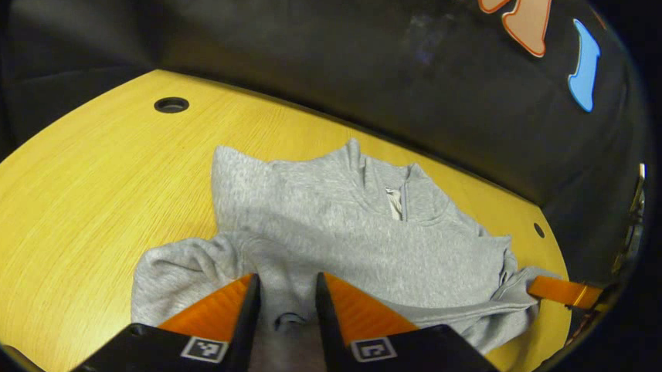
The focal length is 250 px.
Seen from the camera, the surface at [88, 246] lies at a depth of 11 centimetres.
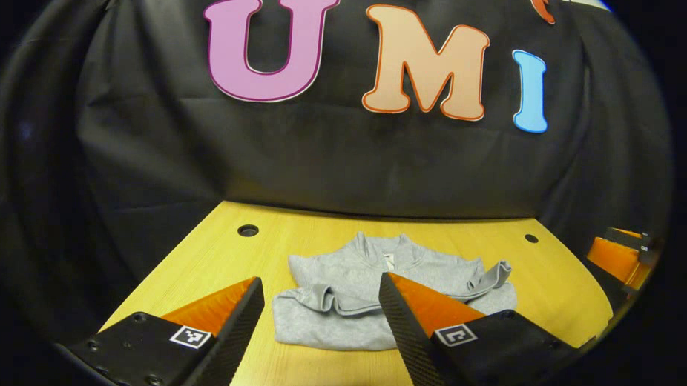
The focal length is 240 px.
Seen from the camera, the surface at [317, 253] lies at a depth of 49 centimetres.
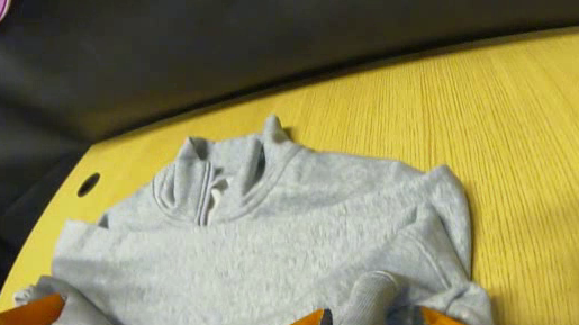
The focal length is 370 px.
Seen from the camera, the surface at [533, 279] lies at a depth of 16 centimetres.
